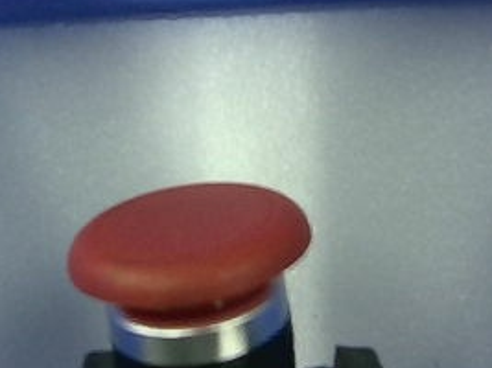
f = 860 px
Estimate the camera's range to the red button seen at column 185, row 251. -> Close to 14.1 centimeters.
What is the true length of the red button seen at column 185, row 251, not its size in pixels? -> 4.2 centimeters end to end.
